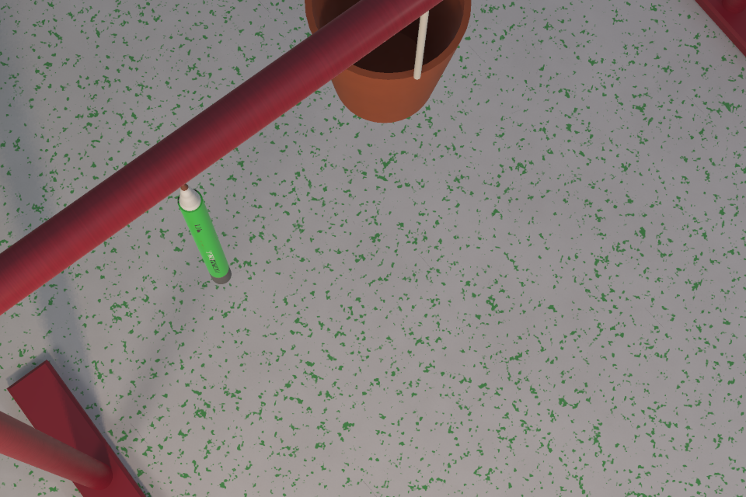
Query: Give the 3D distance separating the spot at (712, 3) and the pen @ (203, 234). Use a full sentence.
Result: The distance of the spot at (712, 3) from the pen @ (203, 234) is about 50.2cm.
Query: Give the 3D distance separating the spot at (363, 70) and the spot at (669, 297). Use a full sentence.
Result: The distance of the spot at (363, 70) from the spot at (669, 297) is about 37.6cm.
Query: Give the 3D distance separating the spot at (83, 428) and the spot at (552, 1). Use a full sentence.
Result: The distance of the spot at (83, 428) from the spot at (552, 1) is about 42.1cm.
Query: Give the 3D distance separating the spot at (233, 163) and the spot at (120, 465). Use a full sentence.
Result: The distance of the spot at (233, 163) from the spot at (120, 465) is about 20.9cm.
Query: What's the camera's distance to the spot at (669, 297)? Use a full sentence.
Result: The camera sees the spot at (669, 297) at a depth of 85.2cm.
